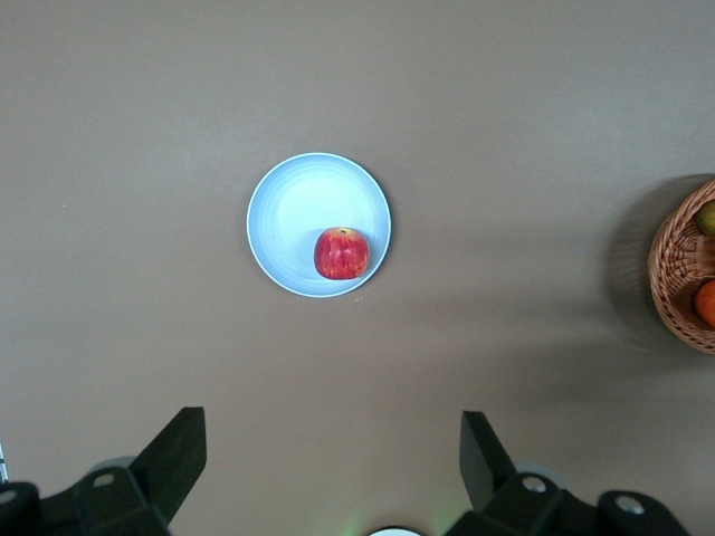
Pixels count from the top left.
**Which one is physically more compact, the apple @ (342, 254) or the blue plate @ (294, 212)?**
apple

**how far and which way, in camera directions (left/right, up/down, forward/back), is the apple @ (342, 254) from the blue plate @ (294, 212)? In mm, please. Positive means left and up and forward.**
(-70, -61, -54)

